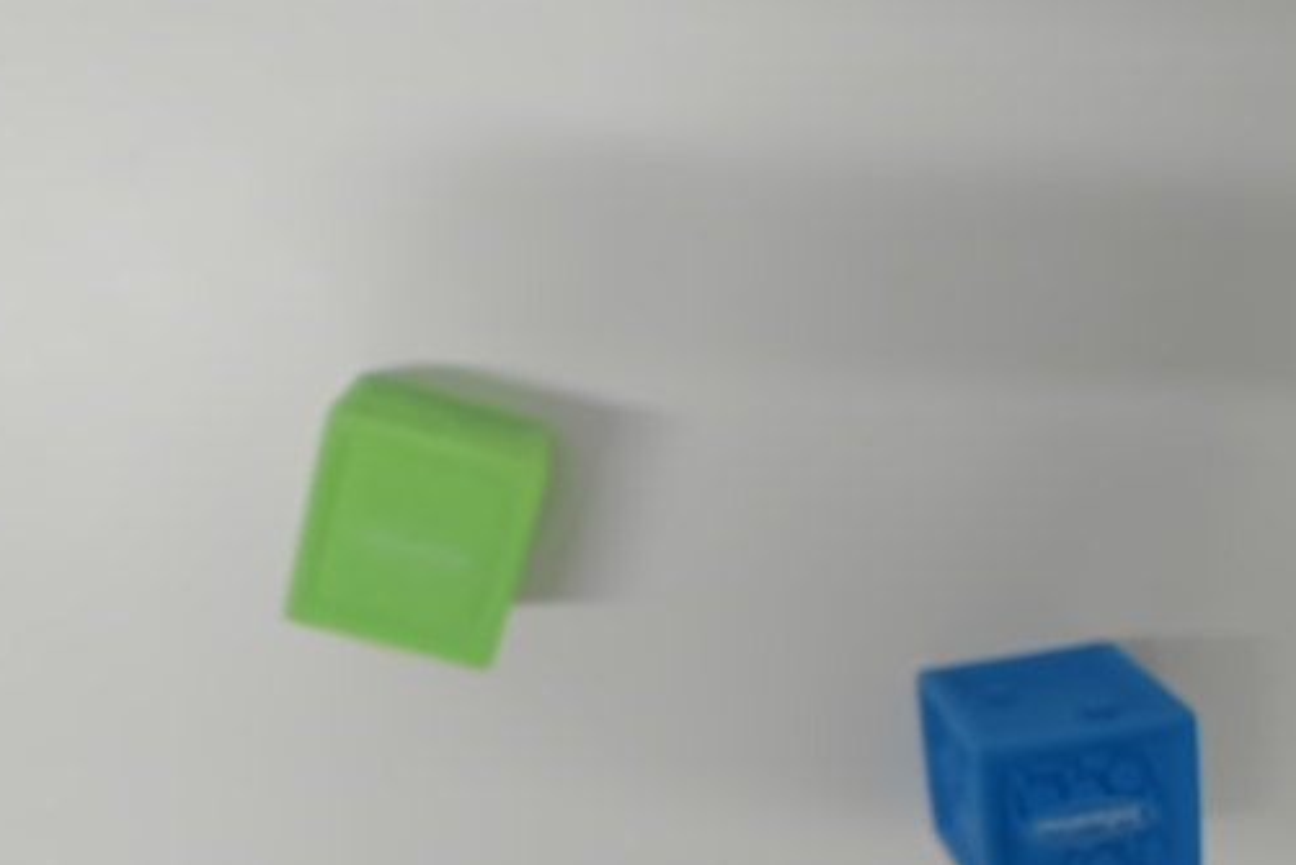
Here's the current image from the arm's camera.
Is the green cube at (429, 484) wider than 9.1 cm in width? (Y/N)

N.

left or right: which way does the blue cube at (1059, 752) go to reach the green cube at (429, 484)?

Left.

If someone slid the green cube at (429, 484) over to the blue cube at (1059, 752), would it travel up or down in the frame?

Down.

